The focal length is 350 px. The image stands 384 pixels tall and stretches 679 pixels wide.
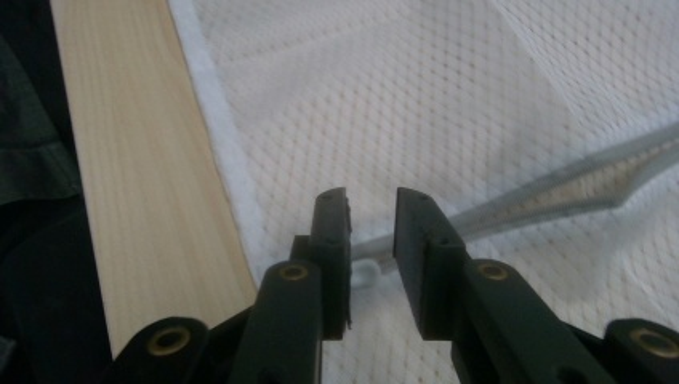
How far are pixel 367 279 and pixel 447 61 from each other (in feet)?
0.382

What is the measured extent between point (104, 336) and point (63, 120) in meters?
0.144

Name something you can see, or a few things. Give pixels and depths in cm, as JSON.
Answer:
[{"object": "dark sleeve", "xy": [32, 160], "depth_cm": 20.7}]

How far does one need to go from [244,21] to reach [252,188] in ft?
0.299

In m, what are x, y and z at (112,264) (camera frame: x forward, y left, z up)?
(0.141, 0.092, -0.030)

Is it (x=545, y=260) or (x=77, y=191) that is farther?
(x=77, y=191)

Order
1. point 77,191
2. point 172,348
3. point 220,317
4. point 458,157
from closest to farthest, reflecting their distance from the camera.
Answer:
1. point 172,348
2. point 220,317
3. point 458,157
4. point 77,191

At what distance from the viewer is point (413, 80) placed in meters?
0.173

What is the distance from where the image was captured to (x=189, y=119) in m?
0.162

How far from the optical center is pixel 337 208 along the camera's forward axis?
9.4 cm

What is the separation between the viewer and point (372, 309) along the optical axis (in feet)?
0.460

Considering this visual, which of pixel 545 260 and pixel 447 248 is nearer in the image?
pixel 447 248

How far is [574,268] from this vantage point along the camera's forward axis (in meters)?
0.149

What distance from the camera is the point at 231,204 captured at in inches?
5.94

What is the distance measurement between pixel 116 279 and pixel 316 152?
9.8 centimetres

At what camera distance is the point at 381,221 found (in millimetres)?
151

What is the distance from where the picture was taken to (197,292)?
0.458ft

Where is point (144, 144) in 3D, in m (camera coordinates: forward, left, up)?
(0.157, 0.088, 0.021)
